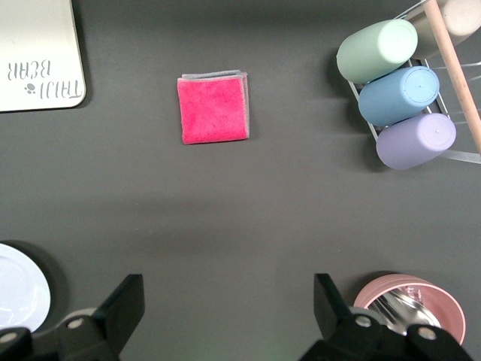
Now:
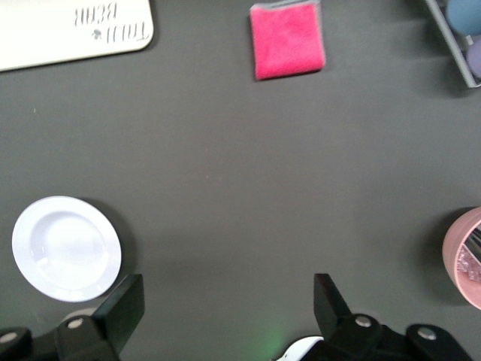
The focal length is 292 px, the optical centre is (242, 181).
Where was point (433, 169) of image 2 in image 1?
[351, 236]
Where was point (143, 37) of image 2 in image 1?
[76, 95]
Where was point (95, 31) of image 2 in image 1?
[29, 86]
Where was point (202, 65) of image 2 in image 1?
[133, 125]
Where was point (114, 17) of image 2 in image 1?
[48, 74]
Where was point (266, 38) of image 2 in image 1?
[193, 107]
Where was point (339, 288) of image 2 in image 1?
[260, 338]
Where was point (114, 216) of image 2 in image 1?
[48, 259]
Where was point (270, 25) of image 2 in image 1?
[196, 96]
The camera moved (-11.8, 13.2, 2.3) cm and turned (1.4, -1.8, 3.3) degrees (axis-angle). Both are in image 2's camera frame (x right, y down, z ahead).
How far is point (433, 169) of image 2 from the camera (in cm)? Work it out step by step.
In image 1: (351, 236)
Lens distortion: small
With the camera's turn undone = (351, 236) rotated by (-1.4, 1.8, -3.3) degrees = (365, 237)
Parallax in x = 365 − 433 = -68 px
Pixels from centre = 365 − 242 = 123 px
Depth = (focal length × move right − pixels from centre × move ahead) ÷ parallax = (292 × (-11.8) − 123 × 2.3) ÷ (-68) = (-3445.6 − 282.9) ÷ (-68) = -3728.5 ÷ (-68) = 54.8 cm
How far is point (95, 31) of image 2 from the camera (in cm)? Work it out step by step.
In image 1: (29, 86)
Lens distortion: small
With the camera's turn undone = (29, 86) rotated by (-1.4, 1.8, -3.3) degrees = (39, 108)
Parallax in y = 108 − 31 = 77 px
Pixels from centre = 108 − 181 = -73 px
Depth = (focal length × move down − pixels from centre × move ahead) ÷ parallax = (292 × 13.2 − (-73) × 2.3) ÷ 77 = (3854.4 − (-167.9)) ÷ 77 = 4022.3 ÷ 77 = 52.2 cm
